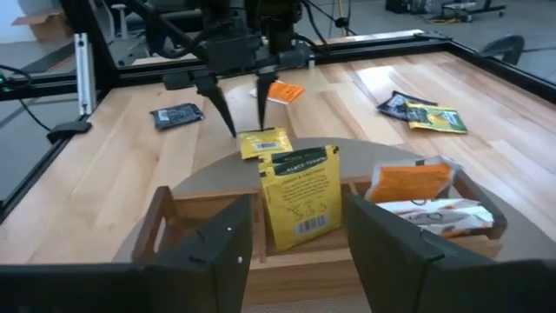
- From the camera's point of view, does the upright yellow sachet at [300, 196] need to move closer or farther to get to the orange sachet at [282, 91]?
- Farther.
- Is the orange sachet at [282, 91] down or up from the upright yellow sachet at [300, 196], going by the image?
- Up.
